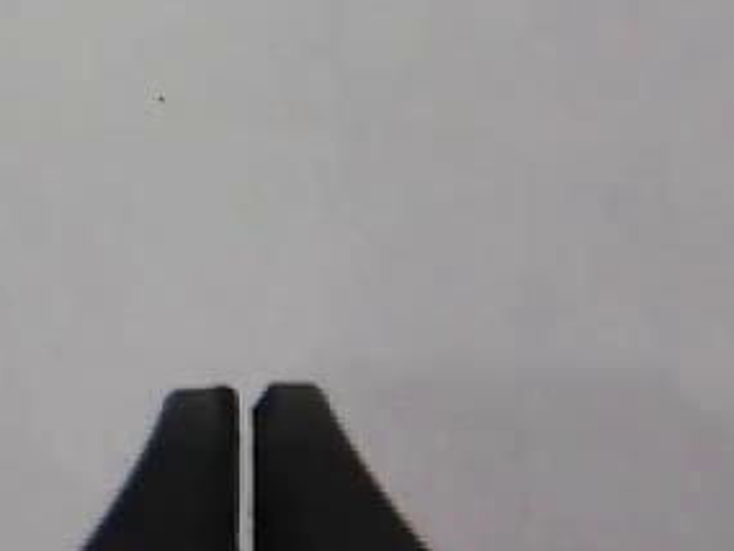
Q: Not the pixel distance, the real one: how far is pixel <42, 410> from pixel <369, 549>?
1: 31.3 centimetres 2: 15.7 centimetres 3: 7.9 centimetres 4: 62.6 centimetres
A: 3: 7.9 centimetres
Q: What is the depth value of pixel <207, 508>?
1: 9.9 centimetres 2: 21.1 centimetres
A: 1: 9.9 centimetres
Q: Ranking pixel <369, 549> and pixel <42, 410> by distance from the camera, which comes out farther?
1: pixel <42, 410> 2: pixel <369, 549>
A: 1: pixel <42, 410>
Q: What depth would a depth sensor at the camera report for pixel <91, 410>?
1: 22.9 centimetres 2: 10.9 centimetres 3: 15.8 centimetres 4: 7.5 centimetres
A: 3: 15.8 centimetres
